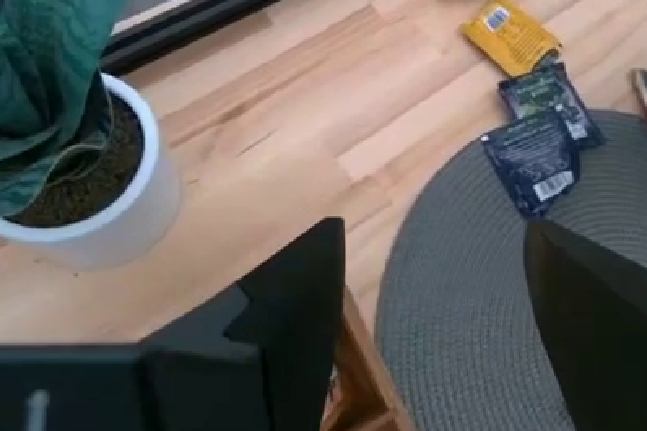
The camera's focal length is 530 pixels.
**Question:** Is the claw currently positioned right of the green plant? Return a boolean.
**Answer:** true

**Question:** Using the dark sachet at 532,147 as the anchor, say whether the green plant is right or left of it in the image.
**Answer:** left

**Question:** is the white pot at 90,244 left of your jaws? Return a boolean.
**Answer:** true

